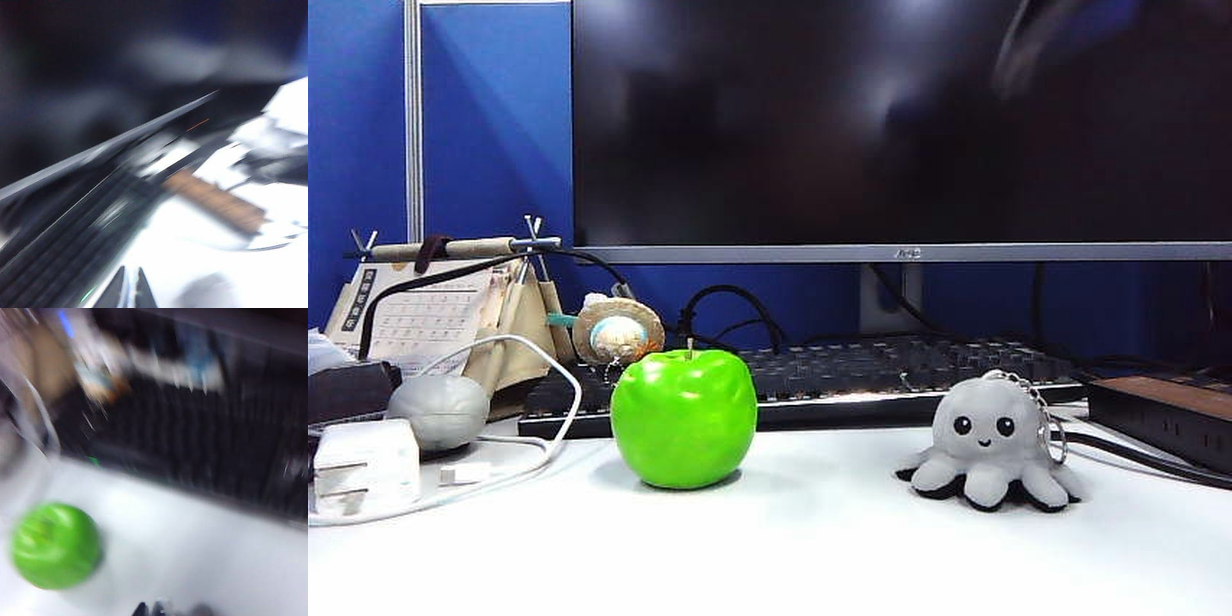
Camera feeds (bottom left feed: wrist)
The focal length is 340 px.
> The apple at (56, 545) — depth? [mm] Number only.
308
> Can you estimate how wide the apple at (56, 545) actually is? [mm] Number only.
81
